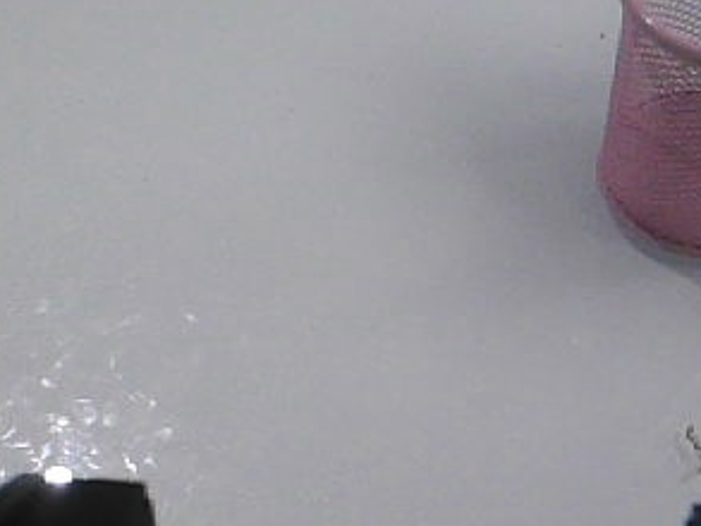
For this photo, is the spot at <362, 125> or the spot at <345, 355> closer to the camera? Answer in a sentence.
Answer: Between the spot at <362, 125> and the spot at <345, 355>, the lens is nearest to the spot at <345, 355>.
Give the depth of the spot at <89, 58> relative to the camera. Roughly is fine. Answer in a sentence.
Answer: The camera is separated from the spot at <89, 58> by 51 cm.
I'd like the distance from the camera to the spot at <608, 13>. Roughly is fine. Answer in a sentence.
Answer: The distance between the lens and the spot at <608, 13> is 50 cm.
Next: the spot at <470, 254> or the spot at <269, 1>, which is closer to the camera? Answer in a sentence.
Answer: Of the spot at <269, 1> and the spot at <470, 254>, the one nearer the lens is the spot at <470, 254>.
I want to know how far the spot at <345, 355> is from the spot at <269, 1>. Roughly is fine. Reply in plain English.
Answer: Straight-line distance, the spot at <345, 355> to the spot at <269, 1>: 19 cm.
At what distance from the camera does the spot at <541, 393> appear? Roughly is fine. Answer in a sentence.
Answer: Looking through the camera, the spot at <541, 393> is about 39 cm away.
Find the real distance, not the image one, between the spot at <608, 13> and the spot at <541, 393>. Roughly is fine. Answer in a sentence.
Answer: As the crow flies, the spot at <608, 13> to the spot at <541, 393> is 19 cm.
